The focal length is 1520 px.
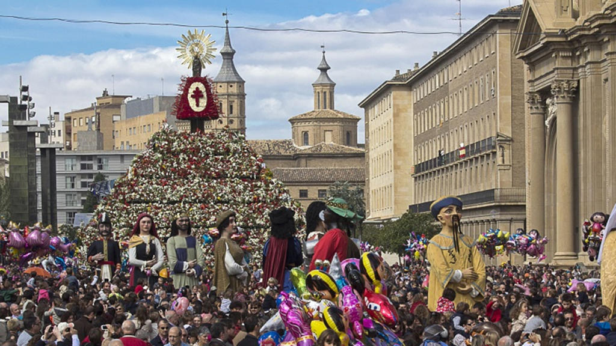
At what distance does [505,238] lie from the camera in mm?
44812

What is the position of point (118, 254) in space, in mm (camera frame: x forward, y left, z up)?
(25062, 3113, -1351)

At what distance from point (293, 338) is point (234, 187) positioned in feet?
88.6

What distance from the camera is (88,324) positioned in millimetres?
15711

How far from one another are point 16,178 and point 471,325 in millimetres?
42089

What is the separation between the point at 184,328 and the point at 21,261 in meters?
23.2

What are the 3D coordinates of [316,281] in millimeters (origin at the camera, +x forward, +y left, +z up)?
(11352, -65, -809)

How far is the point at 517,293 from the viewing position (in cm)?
2095

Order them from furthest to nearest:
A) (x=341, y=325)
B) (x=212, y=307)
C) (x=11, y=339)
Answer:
1. (x=212, y=307)
2. (x=11, y=339)
3. (x=341, y=325)

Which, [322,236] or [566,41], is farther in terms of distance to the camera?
[566,41]

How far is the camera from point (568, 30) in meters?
53.6

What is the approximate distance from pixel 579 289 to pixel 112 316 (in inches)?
383

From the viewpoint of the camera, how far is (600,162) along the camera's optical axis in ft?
173

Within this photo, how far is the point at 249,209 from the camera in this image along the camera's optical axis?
37.5 meters

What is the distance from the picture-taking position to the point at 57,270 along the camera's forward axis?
35219mm

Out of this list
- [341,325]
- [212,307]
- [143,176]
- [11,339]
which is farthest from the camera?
[143,176]

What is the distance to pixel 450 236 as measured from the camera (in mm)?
17531

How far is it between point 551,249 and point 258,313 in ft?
139

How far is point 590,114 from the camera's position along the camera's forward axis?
2074 inches

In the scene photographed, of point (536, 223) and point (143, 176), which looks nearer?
point (143, 176)

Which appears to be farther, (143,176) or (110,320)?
(143,176)

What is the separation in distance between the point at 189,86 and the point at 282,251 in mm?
22510

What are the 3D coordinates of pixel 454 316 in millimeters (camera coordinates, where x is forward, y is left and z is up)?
(16016, -1540, -1515)
